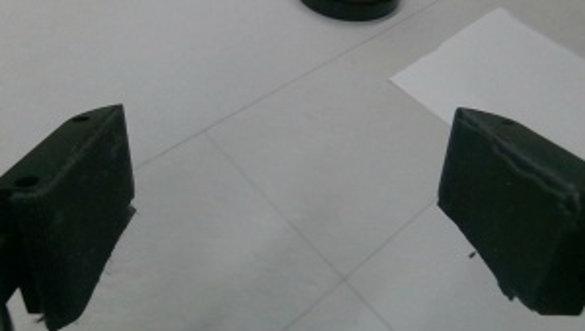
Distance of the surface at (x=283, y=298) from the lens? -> About 15.4 cm
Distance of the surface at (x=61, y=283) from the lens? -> About 7.1 cm
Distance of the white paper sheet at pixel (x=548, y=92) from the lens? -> About 23.9 cm
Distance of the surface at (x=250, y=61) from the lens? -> About 23.0 cm
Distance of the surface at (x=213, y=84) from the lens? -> About 21.6 cm
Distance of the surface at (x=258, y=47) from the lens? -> About 23.7 cm
